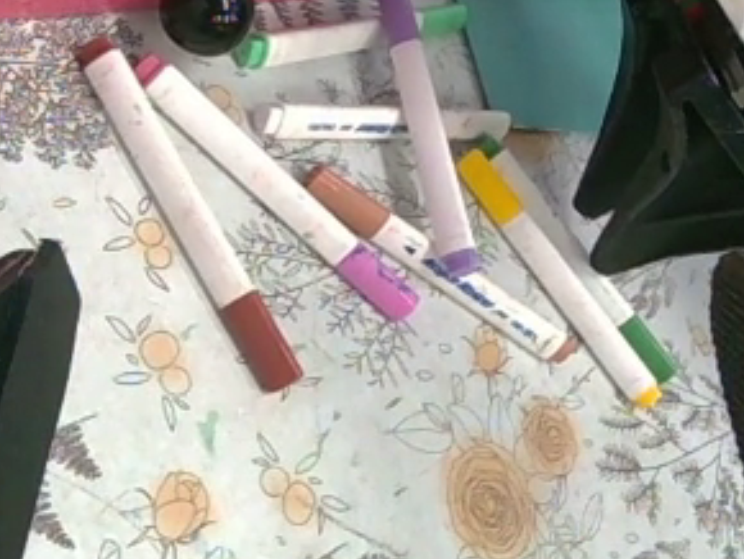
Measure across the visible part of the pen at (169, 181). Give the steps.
Actual size: about 12.2 cm
Edge pixels: (90, 41), (285, 385)
Size in pixels = sqrt((285 - 90)^2 + (385 - 41)^2) = 395 px
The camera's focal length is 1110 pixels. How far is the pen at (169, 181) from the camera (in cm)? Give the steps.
Depth = focal length * actual size / size in pixels = 1110 * 12.2 / 395 = 34.3 cm
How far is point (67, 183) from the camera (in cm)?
32.4
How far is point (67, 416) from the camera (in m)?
0.292
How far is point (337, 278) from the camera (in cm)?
37.3
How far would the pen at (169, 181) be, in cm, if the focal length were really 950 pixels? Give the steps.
Depth = focal length * actual size / size in pixels = 950 * 12.2 / 395 = 29.3 cm
